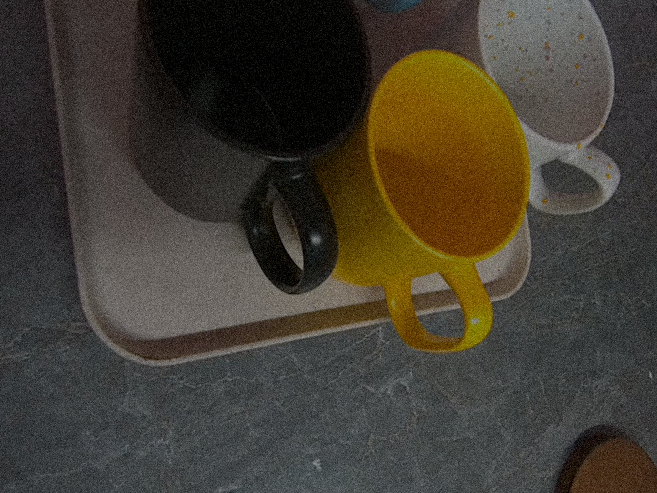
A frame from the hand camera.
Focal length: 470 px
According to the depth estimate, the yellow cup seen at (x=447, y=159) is 24.1cm from the camera.
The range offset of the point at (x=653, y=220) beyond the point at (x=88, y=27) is 16.1cm.
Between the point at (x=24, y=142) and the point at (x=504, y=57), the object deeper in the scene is the point at (x=504, y=57).
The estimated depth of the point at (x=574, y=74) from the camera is 26.1cm.
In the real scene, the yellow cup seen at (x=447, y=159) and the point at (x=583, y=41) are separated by 9.7cm, point to point.
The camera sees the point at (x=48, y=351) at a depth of 21.3cm.
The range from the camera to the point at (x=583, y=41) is 25.3cm.
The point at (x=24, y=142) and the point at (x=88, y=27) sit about 6.0cm from each other.
